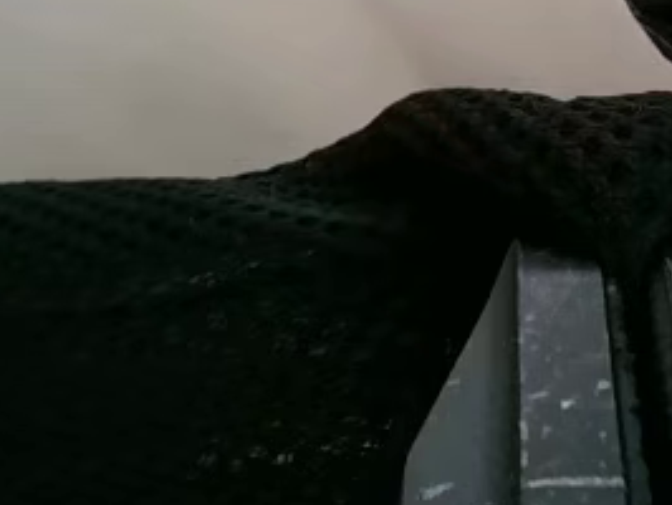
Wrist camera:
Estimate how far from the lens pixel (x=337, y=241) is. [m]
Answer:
0.116 m
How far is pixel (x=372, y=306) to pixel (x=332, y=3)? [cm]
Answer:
18.7 cm
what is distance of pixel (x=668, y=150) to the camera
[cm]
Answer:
8.3 cm
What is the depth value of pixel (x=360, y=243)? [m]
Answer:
0.115 m
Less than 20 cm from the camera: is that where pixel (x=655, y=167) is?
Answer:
Yes
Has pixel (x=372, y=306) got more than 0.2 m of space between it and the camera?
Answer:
No
